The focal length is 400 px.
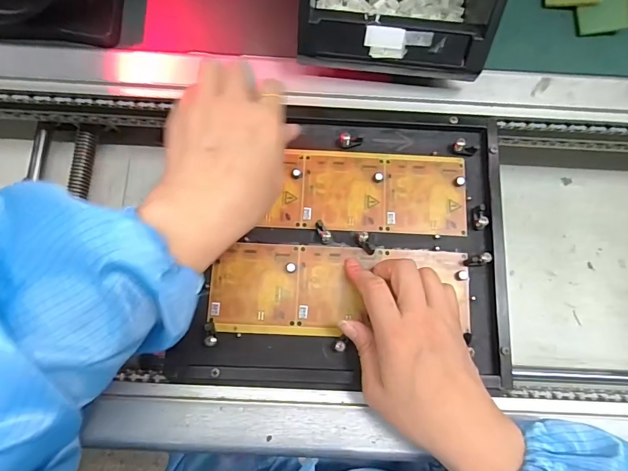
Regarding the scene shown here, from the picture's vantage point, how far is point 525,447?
25.8 cm

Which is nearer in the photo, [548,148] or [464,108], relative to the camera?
[464,108]

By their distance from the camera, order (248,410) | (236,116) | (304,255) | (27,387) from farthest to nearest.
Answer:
(304,255), (248,410), (236,116), (27,387)

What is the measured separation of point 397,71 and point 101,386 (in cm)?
31.8

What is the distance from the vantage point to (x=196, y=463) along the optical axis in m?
0.421

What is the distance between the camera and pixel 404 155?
357 mm

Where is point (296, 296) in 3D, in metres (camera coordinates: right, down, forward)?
(-0.014, 0.050, 0.329)

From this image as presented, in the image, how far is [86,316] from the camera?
8.24 inches

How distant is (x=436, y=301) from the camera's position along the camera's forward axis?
292 mm

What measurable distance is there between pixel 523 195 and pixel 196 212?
0.388 m

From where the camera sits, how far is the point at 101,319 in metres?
0.210

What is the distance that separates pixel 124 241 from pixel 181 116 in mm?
96

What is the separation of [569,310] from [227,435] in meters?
0.380

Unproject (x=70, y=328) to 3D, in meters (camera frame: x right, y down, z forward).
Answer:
(-0.127, 0.048, 0.208)

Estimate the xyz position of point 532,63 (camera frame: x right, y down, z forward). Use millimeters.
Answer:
(205, -162, 375)

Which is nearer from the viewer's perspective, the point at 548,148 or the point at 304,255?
the point at 304,255

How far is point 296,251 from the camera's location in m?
0.337

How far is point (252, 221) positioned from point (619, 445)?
0.269 m

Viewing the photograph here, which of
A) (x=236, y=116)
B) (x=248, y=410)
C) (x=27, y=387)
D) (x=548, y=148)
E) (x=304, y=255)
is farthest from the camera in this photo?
(x=548, y=148)

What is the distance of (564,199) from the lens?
46.5cm

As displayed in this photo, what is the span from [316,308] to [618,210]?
38.4 centimetres

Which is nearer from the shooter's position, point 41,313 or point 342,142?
point 41,313

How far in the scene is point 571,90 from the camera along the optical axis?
363 mm
